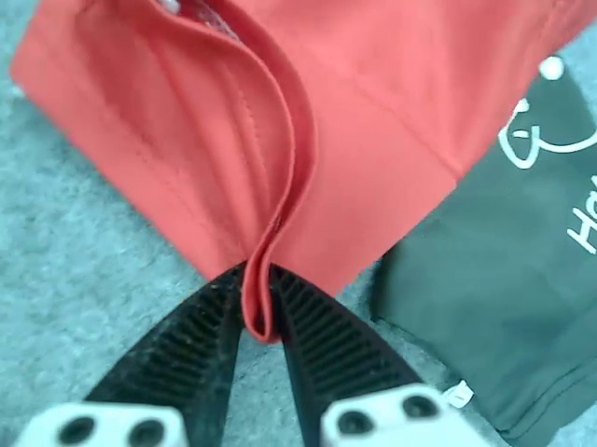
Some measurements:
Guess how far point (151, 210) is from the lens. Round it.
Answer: It's 13 centimetres away.
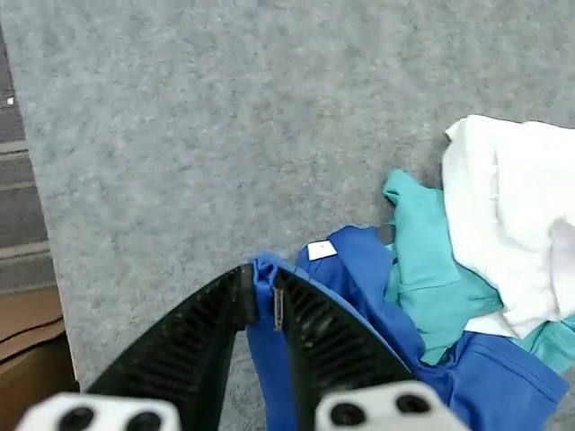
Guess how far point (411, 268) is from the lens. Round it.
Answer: It's 29 centimetres away.
